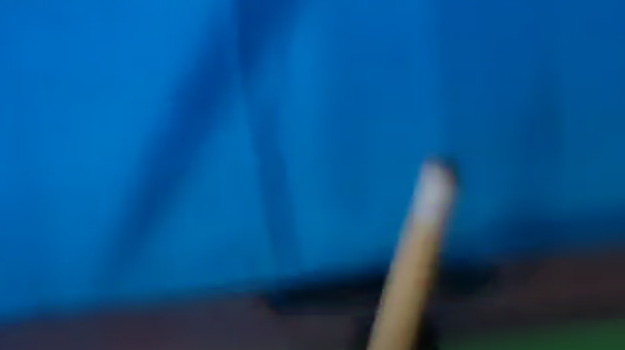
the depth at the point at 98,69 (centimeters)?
32.7 cm.
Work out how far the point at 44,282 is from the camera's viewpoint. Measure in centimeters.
33.7 cm.
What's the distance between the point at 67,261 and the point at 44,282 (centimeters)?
1.2 cm.
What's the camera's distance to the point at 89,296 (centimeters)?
34.0 cm.
